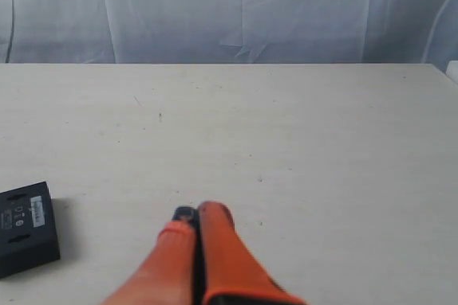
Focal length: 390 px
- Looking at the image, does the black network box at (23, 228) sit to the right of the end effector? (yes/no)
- no
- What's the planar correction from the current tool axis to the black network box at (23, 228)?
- left by 0.143 m / down by 0.116 m
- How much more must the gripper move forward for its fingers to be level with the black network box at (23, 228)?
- 0.176 m
